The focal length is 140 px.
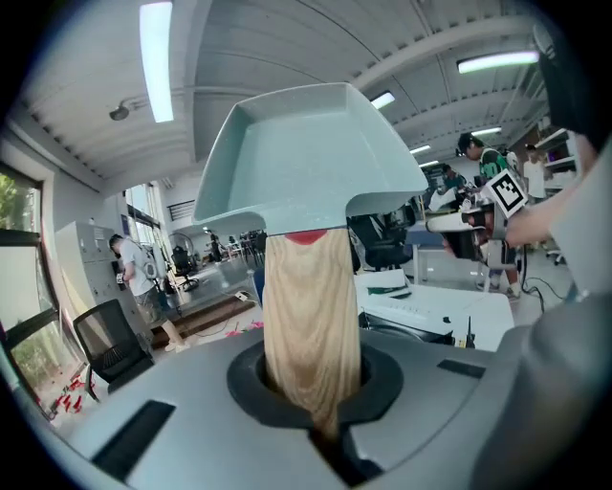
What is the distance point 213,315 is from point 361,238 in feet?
8.526

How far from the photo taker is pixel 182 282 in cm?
331.5

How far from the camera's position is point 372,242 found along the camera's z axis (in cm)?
187.0

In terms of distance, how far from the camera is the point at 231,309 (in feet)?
7.057

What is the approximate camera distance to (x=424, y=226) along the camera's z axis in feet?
3.511

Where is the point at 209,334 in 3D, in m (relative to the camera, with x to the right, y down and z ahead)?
(-1.470, 1.314, 1.717)

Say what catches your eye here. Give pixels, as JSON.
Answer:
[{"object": "pan", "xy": [296, 162]}, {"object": "handle", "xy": [311, 315]}]

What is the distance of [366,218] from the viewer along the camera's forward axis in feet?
6.598

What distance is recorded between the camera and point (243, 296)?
8.094ft

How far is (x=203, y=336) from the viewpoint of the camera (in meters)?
1.667

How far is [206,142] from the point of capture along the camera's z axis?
1.868 meters

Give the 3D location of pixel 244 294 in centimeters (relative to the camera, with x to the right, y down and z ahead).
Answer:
(-121.0, 90.3, 253.5)
